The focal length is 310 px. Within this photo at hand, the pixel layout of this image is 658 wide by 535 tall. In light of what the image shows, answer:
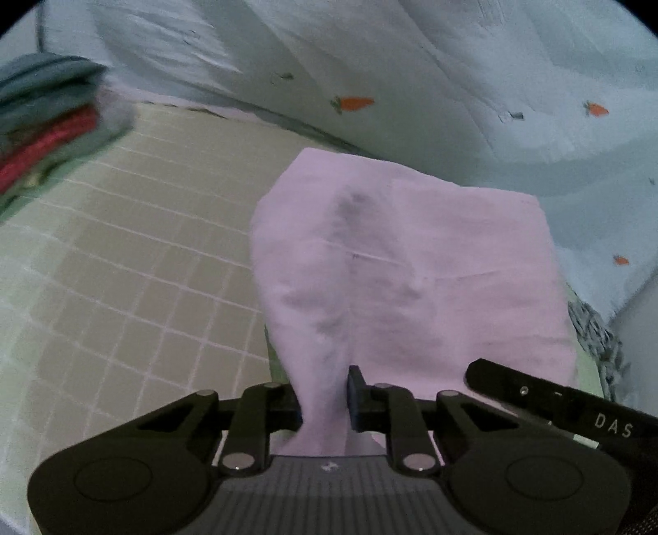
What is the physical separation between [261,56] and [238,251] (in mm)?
321

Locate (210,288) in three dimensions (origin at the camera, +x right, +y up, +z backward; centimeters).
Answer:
(-11.7, 0.9, -27.7)

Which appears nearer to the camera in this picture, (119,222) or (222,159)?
(119,222)

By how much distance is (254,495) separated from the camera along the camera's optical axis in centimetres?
4.9

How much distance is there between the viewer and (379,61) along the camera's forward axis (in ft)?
1.119

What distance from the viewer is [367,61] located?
1.128 ft

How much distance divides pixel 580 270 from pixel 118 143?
43.16 inches

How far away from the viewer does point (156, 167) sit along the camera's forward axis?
331 mm

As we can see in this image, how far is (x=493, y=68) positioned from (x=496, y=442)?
1.633 feet

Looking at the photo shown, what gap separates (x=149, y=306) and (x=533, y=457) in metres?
0.287

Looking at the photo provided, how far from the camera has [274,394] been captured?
10.1cm

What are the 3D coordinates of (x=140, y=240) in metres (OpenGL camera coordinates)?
(-0.202, 0.061, -0.272)

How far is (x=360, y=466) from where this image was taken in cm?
5.9

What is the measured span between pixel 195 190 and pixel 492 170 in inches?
19.22

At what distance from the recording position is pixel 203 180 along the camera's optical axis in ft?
1.149

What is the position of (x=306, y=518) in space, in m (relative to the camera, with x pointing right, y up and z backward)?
(-0.005, -0.039, -0.044)

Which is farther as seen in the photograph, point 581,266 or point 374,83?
point 581,266

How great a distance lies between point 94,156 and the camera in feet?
0.945

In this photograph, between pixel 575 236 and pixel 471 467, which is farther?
pixel 575 236

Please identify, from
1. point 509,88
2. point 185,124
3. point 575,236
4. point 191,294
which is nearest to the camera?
point 191,294

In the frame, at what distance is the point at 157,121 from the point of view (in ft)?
1.244

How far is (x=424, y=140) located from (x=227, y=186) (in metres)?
0.321

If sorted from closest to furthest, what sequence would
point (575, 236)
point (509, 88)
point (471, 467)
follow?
1. point (471, 467)
2. point (509, 88)
3. point (575, 236)
